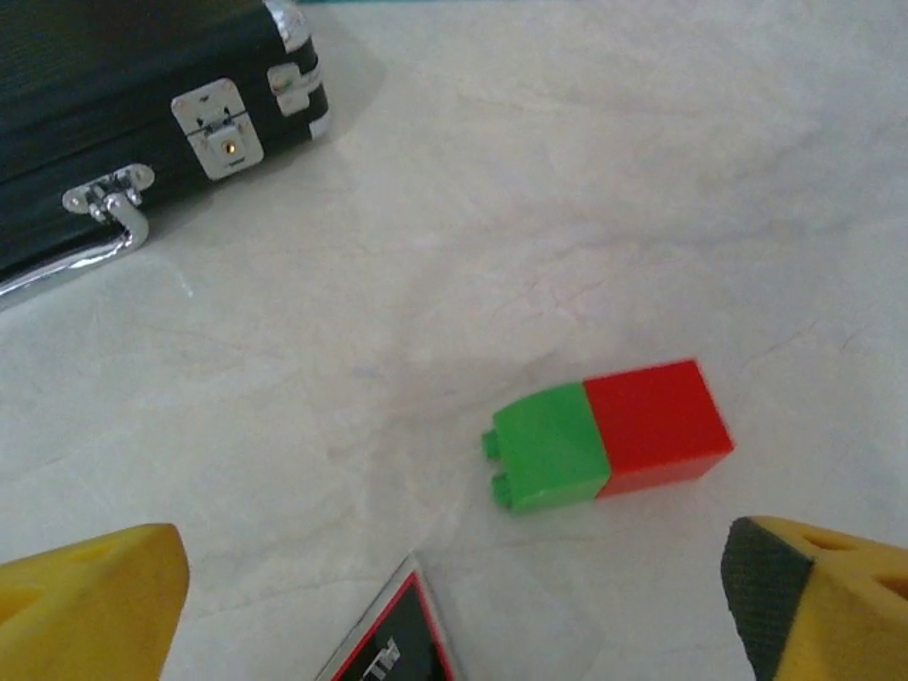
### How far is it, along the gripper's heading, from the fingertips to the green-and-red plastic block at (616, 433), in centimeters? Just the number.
7

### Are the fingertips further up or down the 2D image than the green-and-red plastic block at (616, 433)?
down

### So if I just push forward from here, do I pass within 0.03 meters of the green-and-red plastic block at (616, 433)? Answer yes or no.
no

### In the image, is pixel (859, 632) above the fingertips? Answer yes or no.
no

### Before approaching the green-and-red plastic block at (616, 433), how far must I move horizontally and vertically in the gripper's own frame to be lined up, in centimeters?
right: 5; down: 3

